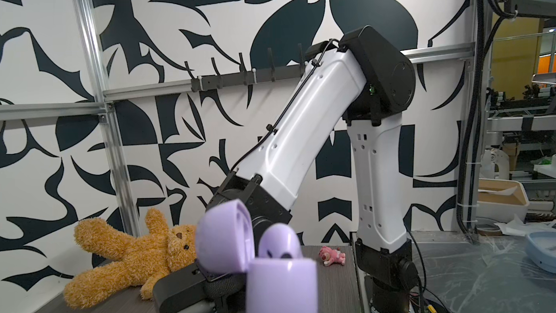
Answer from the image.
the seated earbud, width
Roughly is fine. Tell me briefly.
Approximately 11 mm.
